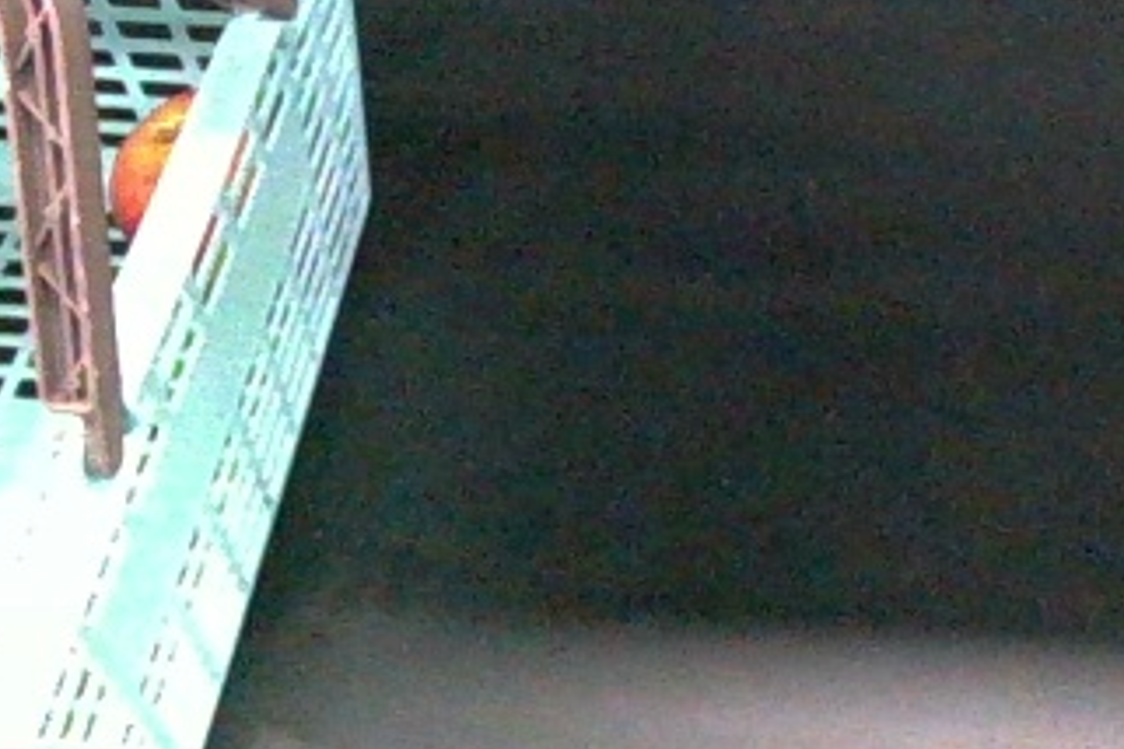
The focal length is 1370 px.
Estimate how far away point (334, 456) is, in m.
0.487
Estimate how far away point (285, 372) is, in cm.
49.1
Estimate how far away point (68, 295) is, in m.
0.287
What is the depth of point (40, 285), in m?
0.286
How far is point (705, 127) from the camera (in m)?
0.599
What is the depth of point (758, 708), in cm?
48.0
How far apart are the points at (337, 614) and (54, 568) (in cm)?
20.5
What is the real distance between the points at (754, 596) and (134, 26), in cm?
33.3
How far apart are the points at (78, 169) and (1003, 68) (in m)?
0.569
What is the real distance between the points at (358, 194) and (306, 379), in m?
0.086
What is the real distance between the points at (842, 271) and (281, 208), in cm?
24.1
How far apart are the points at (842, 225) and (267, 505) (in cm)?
24.6
